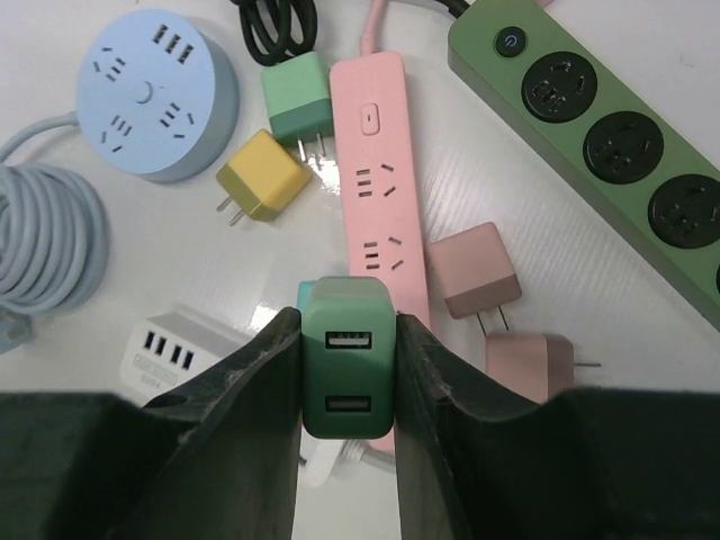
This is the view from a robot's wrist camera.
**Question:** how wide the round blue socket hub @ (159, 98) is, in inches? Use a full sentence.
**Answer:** The real-world width of the round blue socket hub @ (159, 98) is close to 4.4 in.

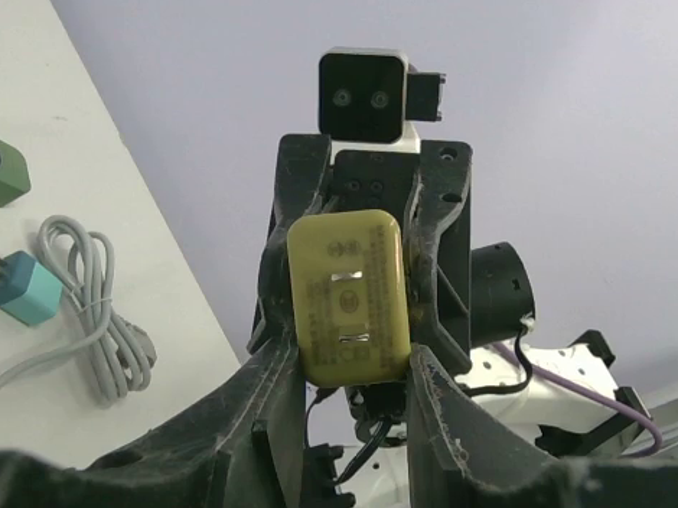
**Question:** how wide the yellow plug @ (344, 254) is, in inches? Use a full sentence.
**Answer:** The real-world width of the yellow plug @ (344, 254) is close to 1.1 in.

